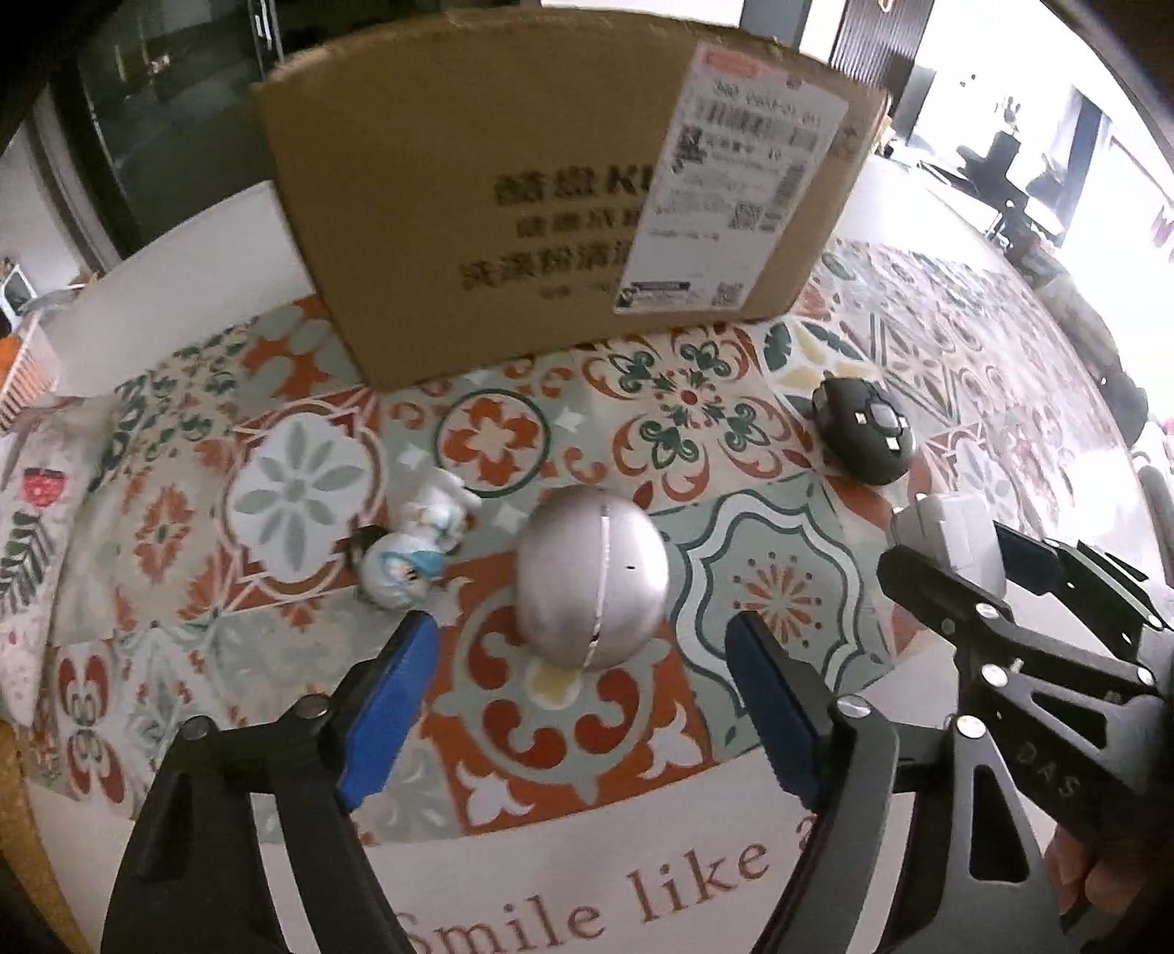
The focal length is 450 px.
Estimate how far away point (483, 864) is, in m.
0.118
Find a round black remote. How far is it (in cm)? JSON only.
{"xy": [866, 437], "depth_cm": 17.3}
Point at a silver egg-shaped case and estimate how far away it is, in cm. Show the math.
Location: (593, 580)
Edge pixels: (592, 487), (592, 671)
Span in pixels = 671 - 487 = 184 px
Real span ≈ 6.0 cm
Distance from the camera = focal length × real span / span in pixels = 450 × 6.0 / 184 = 14.7 cm
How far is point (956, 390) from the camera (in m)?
0.231
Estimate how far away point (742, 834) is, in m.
0.126
